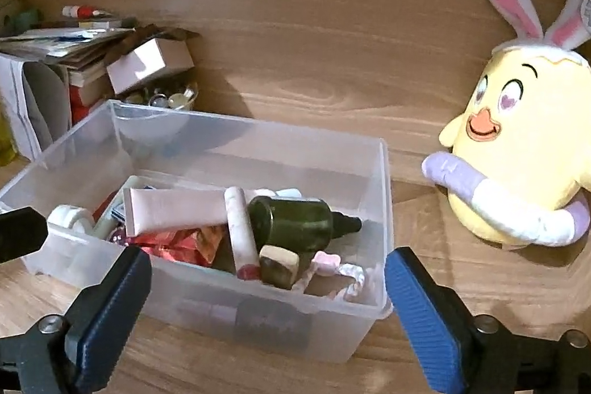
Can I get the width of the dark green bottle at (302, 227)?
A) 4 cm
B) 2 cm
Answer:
A)
